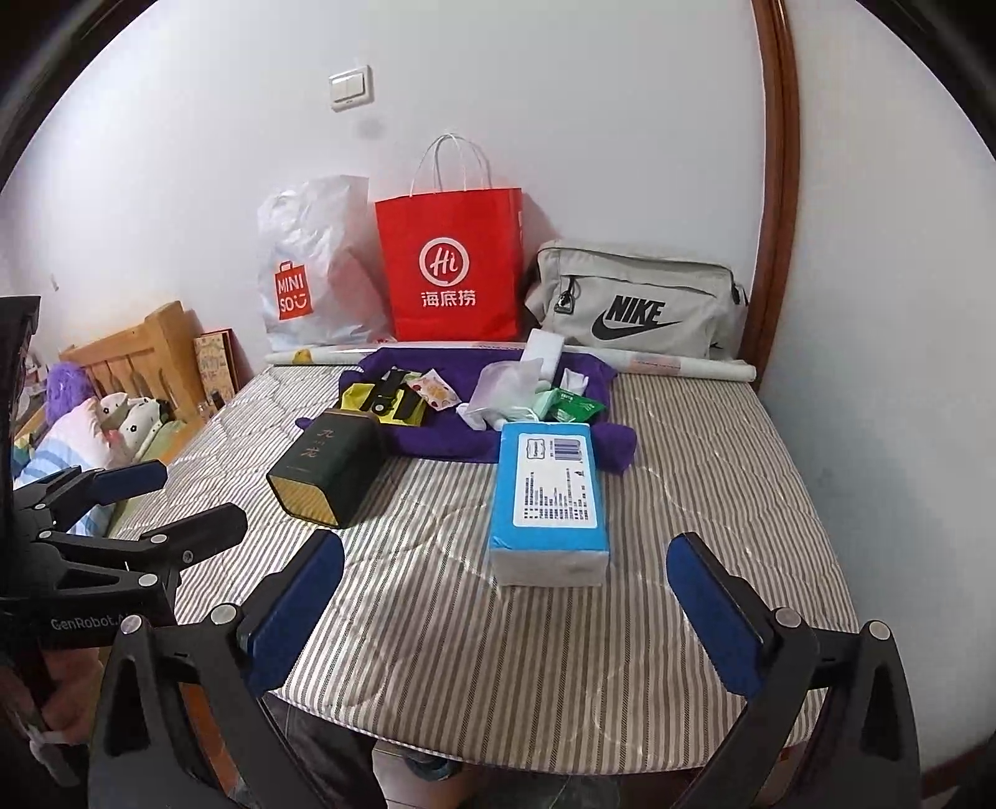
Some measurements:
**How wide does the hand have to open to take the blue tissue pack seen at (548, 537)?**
~8.7 centimeters.

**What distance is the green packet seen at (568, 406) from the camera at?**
~44.3 centimeters.

